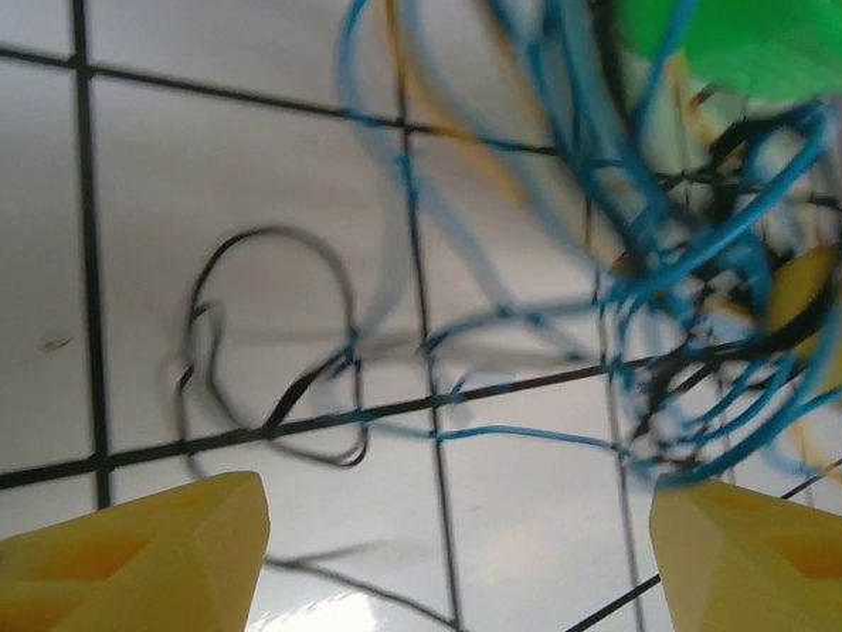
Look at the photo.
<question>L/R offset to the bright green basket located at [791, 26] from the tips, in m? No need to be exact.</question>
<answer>About 0.14 m right.</answer>
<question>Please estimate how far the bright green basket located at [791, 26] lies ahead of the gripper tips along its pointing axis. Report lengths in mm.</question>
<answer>195 mm ahead.</answer>
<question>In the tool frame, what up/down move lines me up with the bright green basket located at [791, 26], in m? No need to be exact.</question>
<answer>It's 0.07 m up.</answer>
